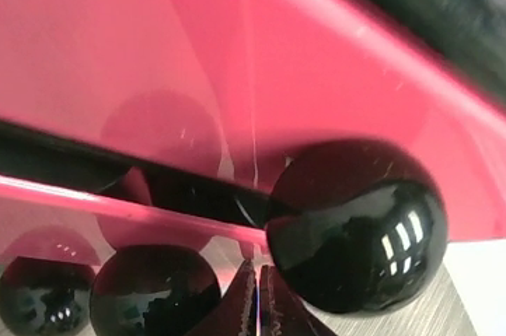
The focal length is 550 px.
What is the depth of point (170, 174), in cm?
10.1
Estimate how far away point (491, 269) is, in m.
0.52
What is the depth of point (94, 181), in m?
0.10
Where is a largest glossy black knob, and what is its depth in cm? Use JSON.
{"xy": [355, 226], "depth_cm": 8.3}
